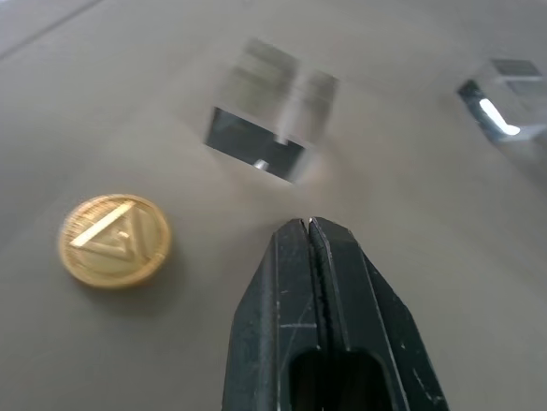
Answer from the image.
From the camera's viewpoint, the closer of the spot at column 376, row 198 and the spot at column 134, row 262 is the spot at column 134, row 262.
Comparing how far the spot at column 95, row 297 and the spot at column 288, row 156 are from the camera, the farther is the spot at column 288, row 156.
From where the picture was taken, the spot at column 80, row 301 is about 0.094 m away.
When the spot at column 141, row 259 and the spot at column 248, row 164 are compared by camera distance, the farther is the spot at column 248, row 164.
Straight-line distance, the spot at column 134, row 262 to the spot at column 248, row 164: 0.052 m.
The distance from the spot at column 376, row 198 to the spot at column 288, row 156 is 0.037 m.
